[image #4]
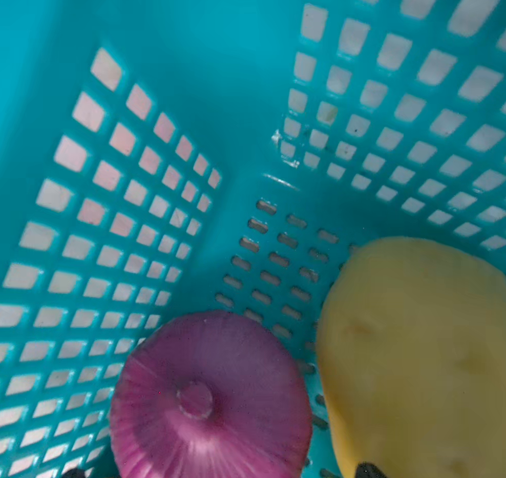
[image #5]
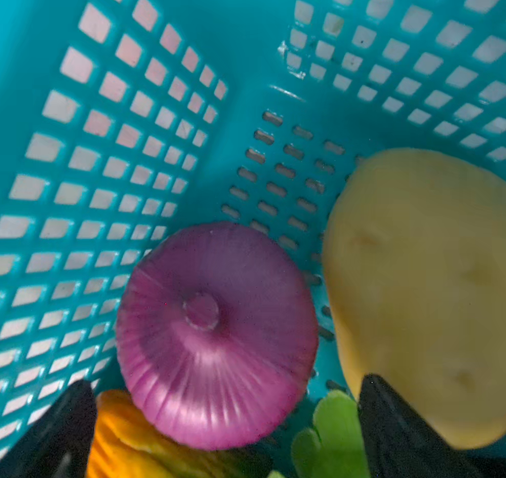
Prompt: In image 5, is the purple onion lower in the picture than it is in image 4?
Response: No.

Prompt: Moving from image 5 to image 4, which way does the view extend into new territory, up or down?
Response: Up.

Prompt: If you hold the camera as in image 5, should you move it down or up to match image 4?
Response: Up.

